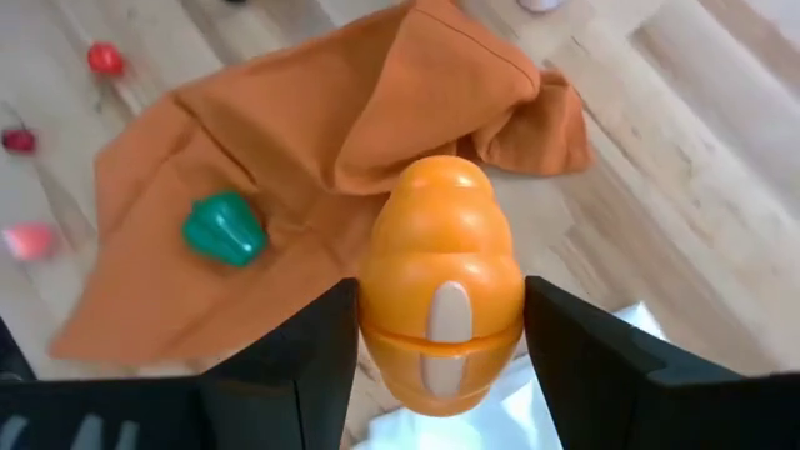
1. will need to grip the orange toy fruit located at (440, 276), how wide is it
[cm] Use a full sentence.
The real-world width of the orange toy fruit located at (440, 276) is close to 4.0 cm.
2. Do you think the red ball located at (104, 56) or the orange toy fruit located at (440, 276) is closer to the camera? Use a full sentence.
Between the orange toy fruit located at (440, 276) and the red ball located at (104, 56), the nearer to the camera turns out to be the orange toy fruit.
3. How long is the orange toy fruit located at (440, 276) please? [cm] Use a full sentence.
The physical length of the orange toy fruit located at (440, 276) comes to roughly 6.7 cm.
